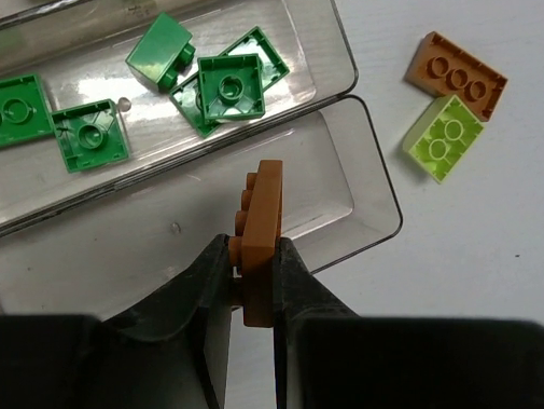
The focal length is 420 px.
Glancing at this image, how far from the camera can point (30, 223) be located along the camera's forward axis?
0.185m

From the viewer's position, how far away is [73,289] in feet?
0.815

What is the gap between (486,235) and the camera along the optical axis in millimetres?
307

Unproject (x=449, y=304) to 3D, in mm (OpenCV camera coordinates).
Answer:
(129, 73, 307)

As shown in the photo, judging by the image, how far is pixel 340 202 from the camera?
0.914ft

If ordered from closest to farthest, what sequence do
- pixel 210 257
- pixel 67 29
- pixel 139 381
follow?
pixel 139 381
pixel 210 257
pixel 67 29

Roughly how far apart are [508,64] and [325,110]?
5.55 inches

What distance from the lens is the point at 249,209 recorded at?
0.457ft

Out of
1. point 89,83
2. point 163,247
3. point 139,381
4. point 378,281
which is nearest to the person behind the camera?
point 139,381

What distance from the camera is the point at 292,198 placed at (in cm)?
27.1

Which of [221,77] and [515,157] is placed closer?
[221,77]

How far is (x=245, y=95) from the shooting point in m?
0.224

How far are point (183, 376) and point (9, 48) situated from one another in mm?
212

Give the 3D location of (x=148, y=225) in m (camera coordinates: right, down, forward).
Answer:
(-0.074, 0.012, 0.253)

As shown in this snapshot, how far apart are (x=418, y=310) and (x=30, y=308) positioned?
0.828ft

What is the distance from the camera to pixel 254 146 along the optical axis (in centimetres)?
26.1

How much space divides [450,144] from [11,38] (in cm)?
25.3

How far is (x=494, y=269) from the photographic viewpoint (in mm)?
312

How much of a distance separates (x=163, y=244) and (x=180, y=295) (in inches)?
6.75

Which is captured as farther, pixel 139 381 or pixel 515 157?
pixel 515 157

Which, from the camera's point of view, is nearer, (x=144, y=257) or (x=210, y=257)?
(x=210, y=257)

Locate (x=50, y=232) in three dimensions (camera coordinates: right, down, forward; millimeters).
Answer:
(-128, 16, 241)

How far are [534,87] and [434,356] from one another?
335 millimetres
